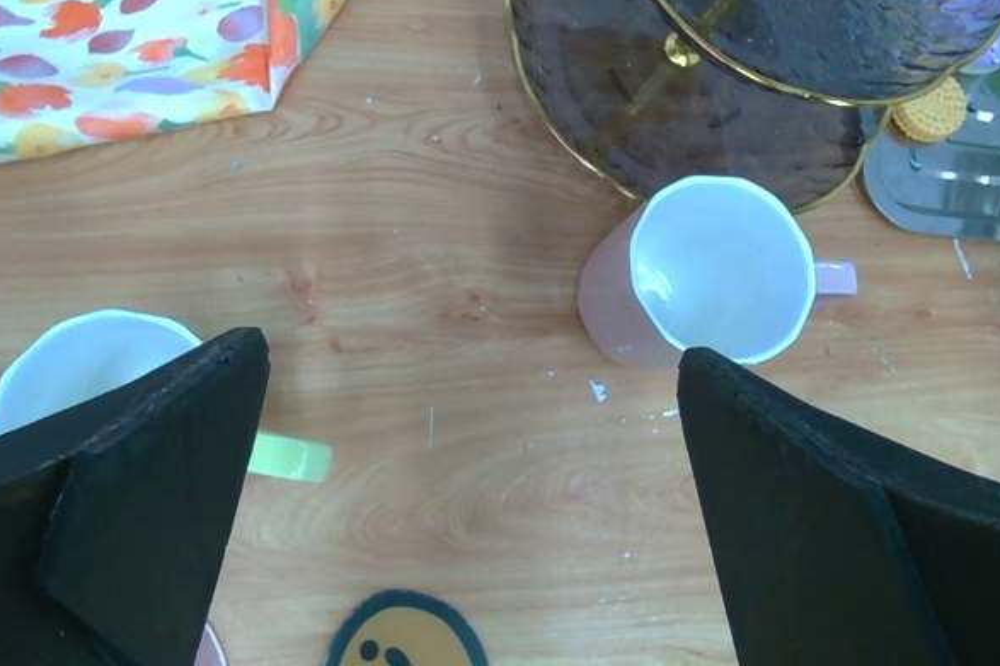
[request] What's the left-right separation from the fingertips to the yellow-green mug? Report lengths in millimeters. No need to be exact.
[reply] Left: 144 millimeters.
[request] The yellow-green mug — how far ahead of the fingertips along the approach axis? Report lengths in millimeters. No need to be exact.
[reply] 74 millimeters.
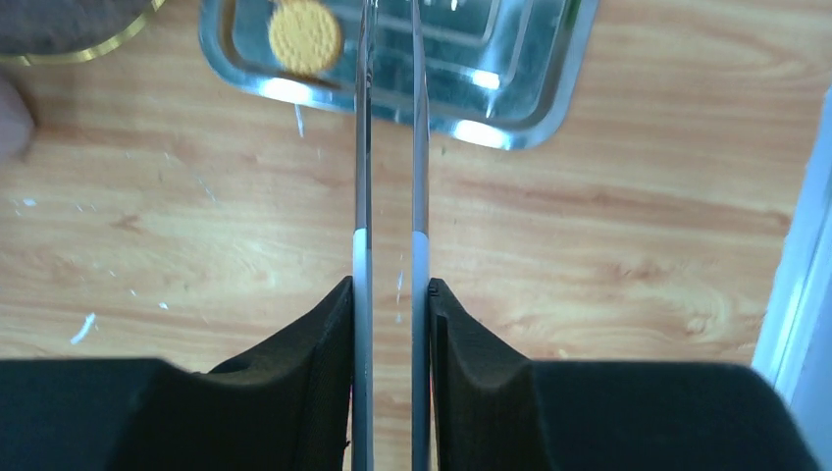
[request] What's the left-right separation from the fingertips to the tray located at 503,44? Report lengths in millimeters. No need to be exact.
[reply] Right: 69 millimeters.
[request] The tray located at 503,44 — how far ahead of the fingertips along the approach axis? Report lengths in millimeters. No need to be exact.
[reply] 208 millimeters.
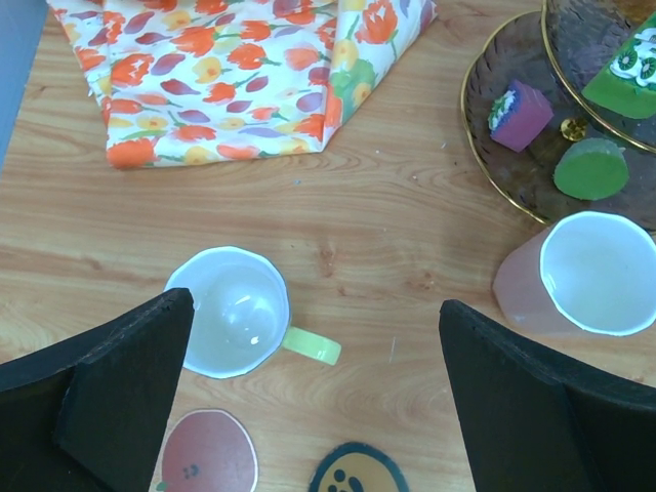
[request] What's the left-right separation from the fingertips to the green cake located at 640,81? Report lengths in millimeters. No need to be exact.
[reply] Right: 202 millimeters.
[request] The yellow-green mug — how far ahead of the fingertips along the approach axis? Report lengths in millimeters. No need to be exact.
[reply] 121 millimeters.
